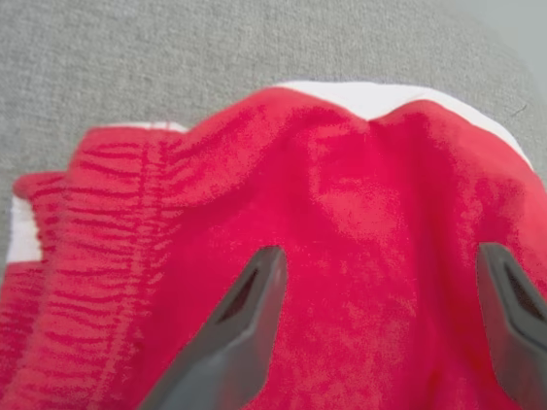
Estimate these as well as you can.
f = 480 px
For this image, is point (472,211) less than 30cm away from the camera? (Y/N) Y
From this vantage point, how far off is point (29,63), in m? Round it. 0.17m
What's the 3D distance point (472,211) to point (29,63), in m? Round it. 0.15m
